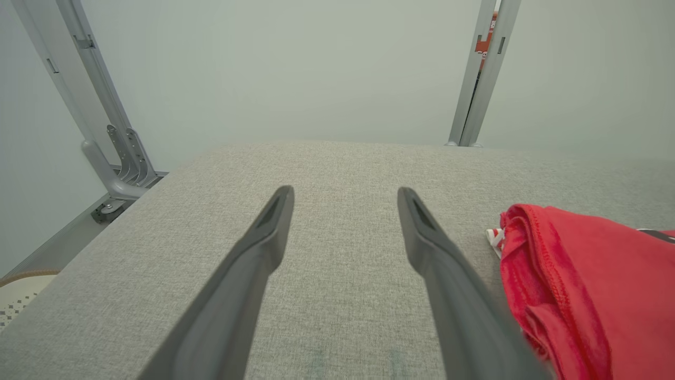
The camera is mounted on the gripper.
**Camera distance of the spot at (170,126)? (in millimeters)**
792 mm.

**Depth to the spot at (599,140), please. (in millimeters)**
649 mm.

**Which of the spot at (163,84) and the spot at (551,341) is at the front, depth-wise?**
The spot at (551,341).

